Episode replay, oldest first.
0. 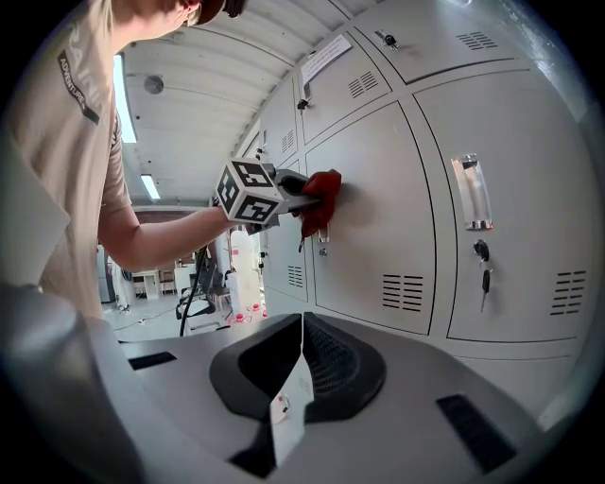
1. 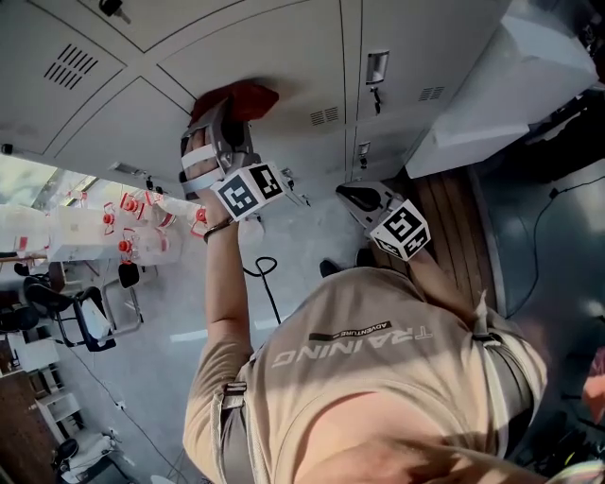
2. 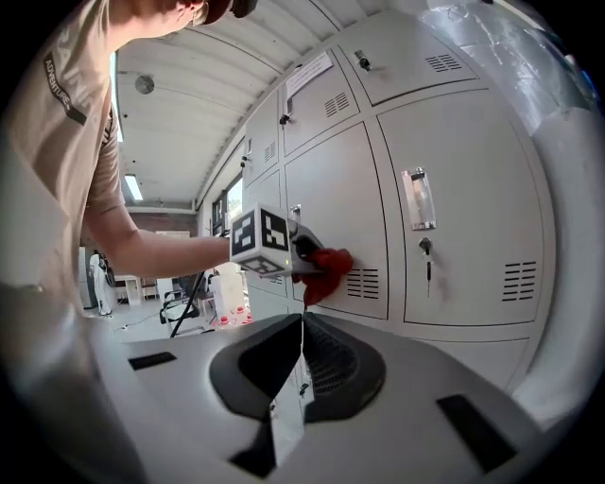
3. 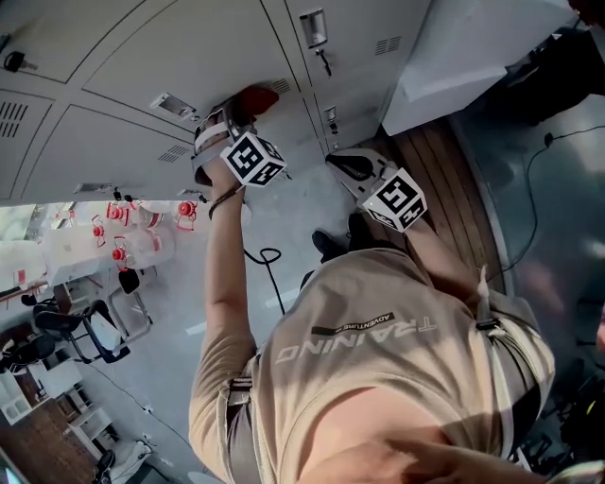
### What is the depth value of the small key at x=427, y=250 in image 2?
I'd say 170 mm.

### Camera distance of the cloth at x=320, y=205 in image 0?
297 mm or so.

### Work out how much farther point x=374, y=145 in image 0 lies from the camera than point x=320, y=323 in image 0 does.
It's 133 mm deeper.

